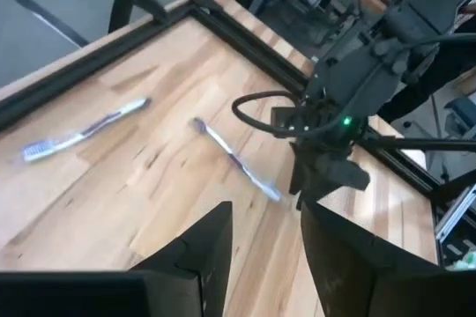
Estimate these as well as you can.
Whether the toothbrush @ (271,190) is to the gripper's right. yes
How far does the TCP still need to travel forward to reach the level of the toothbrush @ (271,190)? Approx. 323 mm.
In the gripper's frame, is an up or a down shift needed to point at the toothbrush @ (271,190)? Down.
